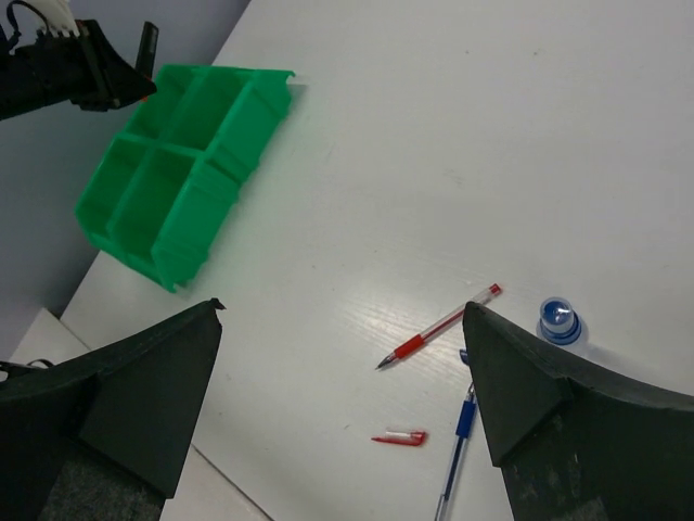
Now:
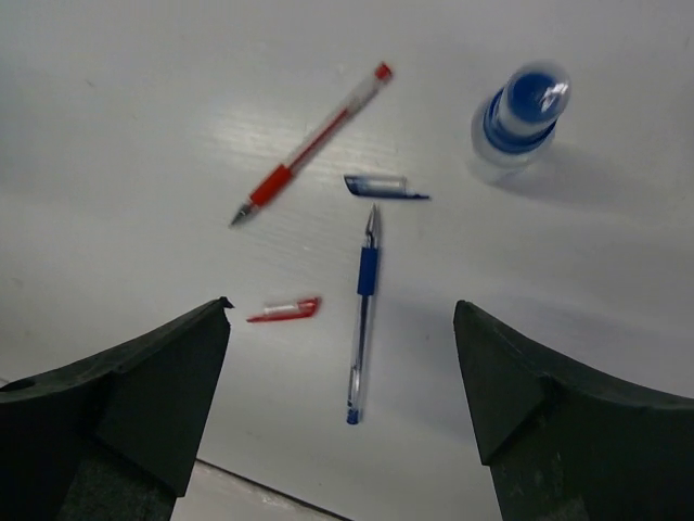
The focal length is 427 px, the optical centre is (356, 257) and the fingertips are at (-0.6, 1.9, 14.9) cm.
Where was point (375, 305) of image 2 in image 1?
[467, 448]
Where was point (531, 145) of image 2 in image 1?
[564, 340]
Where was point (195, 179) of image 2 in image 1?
[361, 334]
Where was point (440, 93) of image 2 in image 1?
[531, 308]
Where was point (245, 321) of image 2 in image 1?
[369, 439]
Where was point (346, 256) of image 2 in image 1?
[452, 406]
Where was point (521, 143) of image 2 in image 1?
[556, 338]
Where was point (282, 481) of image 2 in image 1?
out of view
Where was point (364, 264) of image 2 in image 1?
[464, 412]
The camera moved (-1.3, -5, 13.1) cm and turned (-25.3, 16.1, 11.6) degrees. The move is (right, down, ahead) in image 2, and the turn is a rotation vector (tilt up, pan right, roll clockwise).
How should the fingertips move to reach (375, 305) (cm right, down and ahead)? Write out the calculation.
Match in image 1: (467, 448)
Lens distortion: small
Without the rotation = (467, 448) rotated by (25.3, -16.1, -11.6) degrees = (354, 234)
Disparity in y = 234 - 305 = -71 px
Pixels from centre = 234 - 257 = -23 px
Depth = (focal length × move down - pixels from centre × move ahead) / disparity = (427 × (-5) - (-23) × 13.1) / (-71) = (-2135 - (-301.3)) / (-71) = -1833.7 / (-71) = 25.8 cm
Right of the camera = (x - centre x) × depth / focal length = (375 - 356) × 25.8 / 427 = 1.1 cm
Down from the camera = (y - centre y) × depth / focal length = (305 - 257) × 25.8 / 427 = 2.9 cm
Offset = (right, down, depth) - fingertips = (1.1, 2.9, 25.8) - (-0.6, 1.9, 14.9) = (1.7, 1.0, 10.9) cm
Would the fingertips close on that exact spot? no
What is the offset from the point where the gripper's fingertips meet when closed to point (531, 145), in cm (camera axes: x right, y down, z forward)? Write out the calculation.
Match in image 1: (564, 340)
Lens distortion: small
Without the rotation = (564, 340) rotated by (25.3, -16.1, -11.6) degrees = (426, 120)
Disparity in x = 426 - 531 = -105 px
Pixels from centre = 426 - 356 = 70 px
Depth = (focal length × move right - pixels from centre × move ahead) / disparity = (427 × (-1.3) - 70 × 13.1) / (-105) = (-555.1 - 917) / (-105) = -1472.1 / (-105) = 14.0 cm
Right of the camera = (x - centre x) × depth / focal length = (531 - 356) × 14.0 / 427 = 5.7 cm
Down from the camera = (y - centre y) × depth / focal length = (145 - 257) × 14.0 / 427 = -3.7 cm
Offset = (right, down, depth) - fingertips = (5.7, -3.7, 14.0) - (-0.6, 1.9, 14.9) = (6.3, -5.6, -0.9) cm
Would the fingertips close on that exact spot? no
